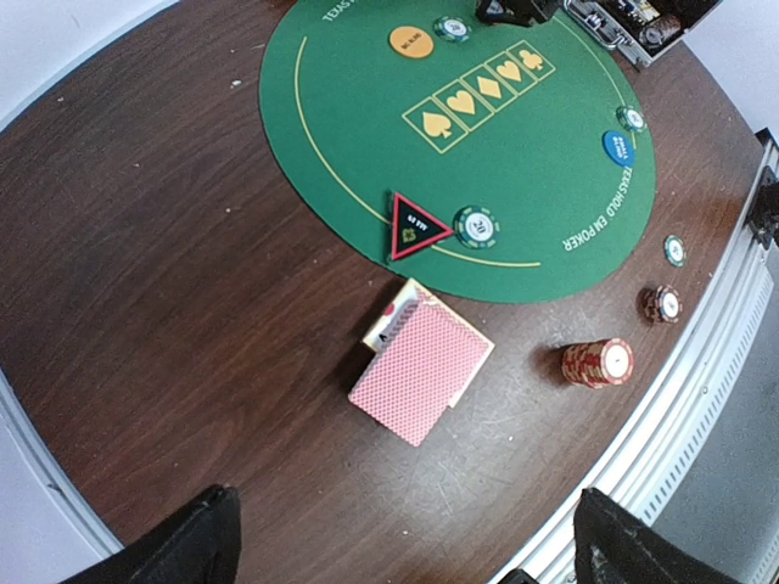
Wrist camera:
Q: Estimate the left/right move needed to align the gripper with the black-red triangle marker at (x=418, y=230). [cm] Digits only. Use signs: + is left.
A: -1.2
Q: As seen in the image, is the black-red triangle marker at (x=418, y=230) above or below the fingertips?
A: above
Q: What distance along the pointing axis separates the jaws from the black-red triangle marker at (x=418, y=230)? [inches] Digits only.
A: 11.0
